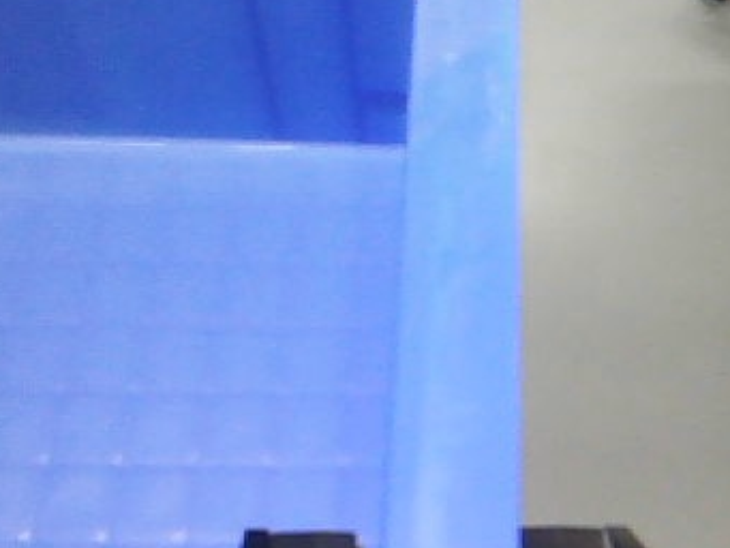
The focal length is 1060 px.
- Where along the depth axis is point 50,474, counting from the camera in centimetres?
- 29 centimetres
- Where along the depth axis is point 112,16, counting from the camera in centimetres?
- 30 centimetres
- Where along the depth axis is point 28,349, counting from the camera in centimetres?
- 31 centimetres
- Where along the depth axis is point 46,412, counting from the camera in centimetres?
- 30 centimetres
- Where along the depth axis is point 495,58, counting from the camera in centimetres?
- 18 centimetres
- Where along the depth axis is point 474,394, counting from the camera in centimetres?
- 13 centimetres
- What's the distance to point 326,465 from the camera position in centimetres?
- 29 centimetres
